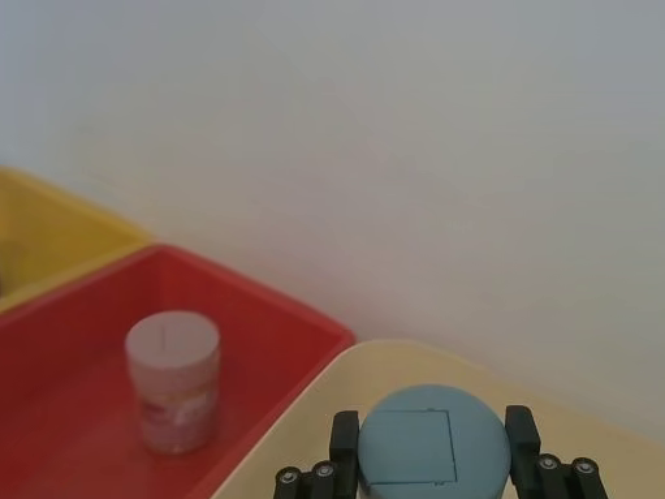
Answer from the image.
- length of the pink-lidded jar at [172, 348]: 0.09m.
